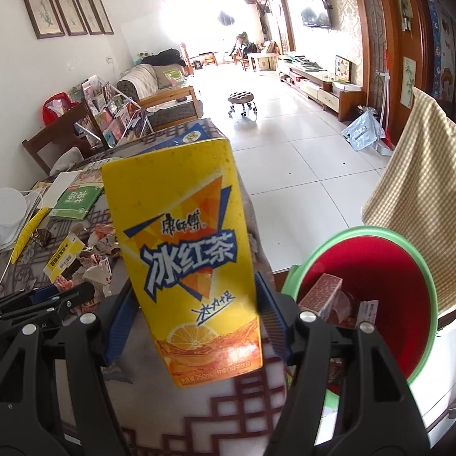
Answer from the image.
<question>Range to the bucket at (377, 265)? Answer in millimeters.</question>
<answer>249 mm</answer>
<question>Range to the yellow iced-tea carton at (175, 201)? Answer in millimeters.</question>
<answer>85 mm</answer>
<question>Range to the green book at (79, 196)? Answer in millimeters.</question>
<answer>574 mm</answer>
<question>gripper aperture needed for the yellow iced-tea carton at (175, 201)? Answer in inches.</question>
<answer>2.1 in</answer>
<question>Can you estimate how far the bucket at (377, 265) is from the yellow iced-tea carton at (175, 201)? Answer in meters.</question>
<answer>0.346 m</answer>
